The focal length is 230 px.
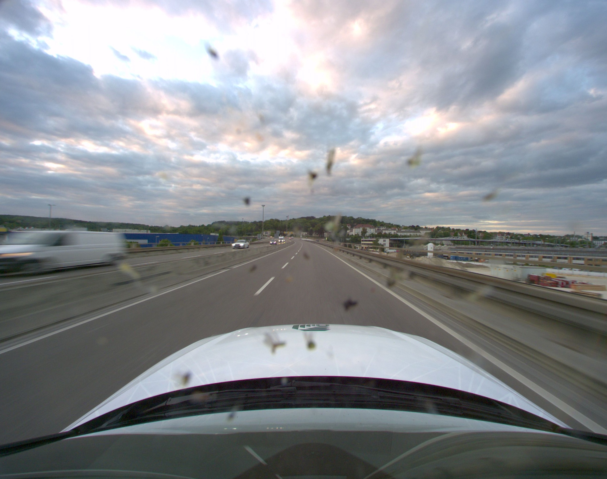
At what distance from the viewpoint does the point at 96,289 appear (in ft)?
19.3

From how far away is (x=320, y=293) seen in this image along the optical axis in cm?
637

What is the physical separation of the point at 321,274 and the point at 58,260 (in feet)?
38.0

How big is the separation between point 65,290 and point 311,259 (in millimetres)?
13841

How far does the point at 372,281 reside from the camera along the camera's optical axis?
25.9 feet

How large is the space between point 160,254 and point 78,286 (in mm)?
18480

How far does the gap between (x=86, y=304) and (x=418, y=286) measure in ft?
26.8

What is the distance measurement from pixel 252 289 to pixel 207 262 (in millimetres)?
6433

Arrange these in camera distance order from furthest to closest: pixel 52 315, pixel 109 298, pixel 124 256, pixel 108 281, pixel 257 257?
pixel 257 257, pixel 124 256, pixel 108 281, pixel 109 298, pixel 52 315

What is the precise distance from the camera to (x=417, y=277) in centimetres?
722

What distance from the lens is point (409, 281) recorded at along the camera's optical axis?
7.00 m

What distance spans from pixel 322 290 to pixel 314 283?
1.04 meters

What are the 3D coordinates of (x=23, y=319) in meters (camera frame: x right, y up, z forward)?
(-5.27, -1.49, 4.21)

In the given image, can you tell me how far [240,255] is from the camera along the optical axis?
58.8 feet

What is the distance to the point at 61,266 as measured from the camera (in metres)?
10.2

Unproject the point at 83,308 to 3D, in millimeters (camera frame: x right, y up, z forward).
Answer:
(-4918, -1524, 4973)

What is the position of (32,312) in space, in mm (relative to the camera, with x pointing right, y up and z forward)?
(-5430, -1456, 4485)

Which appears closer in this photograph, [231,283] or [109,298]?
[109,298]

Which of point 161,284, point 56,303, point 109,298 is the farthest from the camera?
point 161,284

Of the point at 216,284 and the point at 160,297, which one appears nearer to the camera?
the point at 160,297

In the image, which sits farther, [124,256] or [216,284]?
[124,256]

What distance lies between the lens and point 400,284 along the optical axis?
6.97 m

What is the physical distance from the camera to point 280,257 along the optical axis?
19712 millimetres
